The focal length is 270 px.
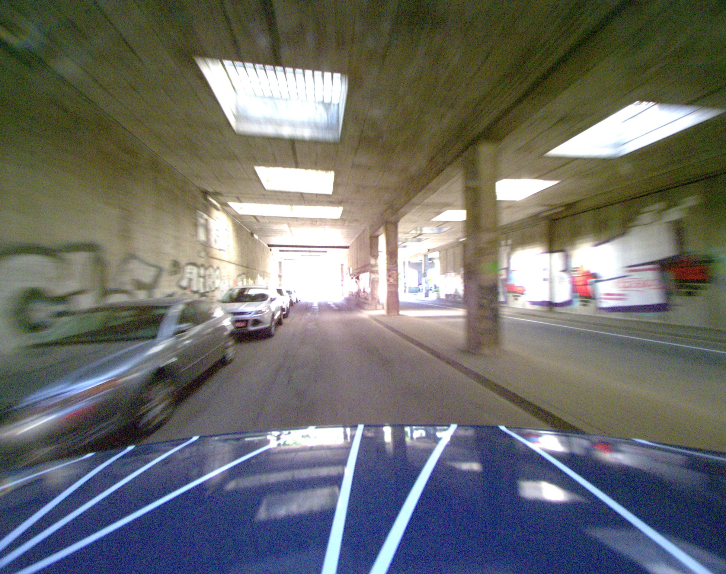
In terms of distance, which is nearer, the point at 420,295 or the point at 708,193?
the point at 708,193

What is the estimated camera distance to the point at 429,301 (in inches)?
1002

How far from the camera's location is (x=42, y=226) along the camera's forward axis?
415 cm

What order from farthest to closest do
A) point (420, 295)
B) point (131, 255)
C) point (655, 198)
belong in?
point (420, 295) > point (655, 198) > point (131, 255)

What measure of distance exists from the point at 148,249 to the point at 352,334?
20.0 feet

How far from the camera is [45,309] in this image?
164 inches

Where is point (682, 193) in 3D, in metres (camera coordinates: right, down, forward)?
(10.09, -2.96, 8.75)

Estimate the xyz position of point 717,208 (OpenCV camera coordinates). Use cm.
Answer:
(1022, -227, 801)

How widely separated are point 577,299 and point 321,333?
11.5 m

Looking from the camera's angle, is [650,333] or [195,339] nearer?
[195,339]

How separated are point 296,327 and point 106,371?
844 centimetres

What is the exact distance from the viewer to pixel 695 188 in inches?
333

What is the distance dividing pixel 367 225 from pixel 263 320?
8637 mm

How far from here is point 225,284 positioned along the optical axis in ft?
40.5

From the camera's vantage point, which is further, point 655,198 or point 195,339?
point 655,198

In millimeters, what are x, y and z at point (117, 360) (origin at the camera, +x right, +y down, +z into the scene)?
(-2769, 827, 3081)

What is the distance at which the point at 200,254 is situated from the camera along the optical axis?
381 inches

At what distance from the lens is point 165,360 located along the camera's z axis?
3.30 meters

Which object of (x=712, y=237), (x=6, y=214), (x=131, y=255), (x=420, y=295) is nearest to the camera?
(x=6, y=214)

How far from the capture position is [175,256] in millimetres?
8054

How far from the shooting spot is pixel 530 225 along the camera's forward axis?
1469 centimetres

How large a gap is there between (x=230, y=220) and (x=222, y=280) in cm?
337

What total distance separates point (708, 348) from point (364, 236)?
47.4 feet
